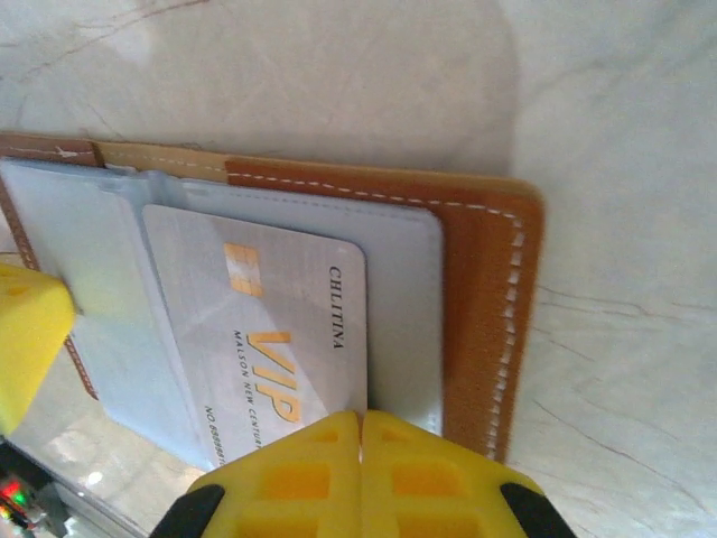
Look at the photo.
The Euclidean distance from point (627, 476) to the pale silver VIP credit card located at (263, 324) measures 7.7 cm.
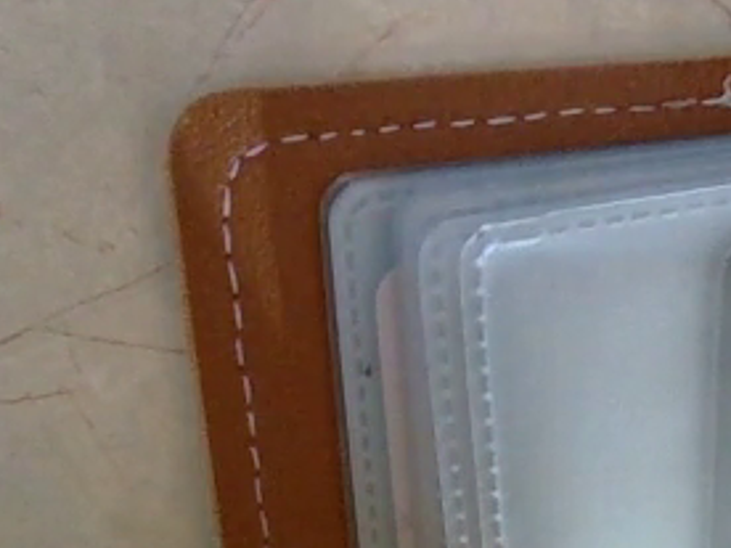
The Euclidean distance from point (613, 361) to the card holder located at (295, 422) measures 2.6 cm.
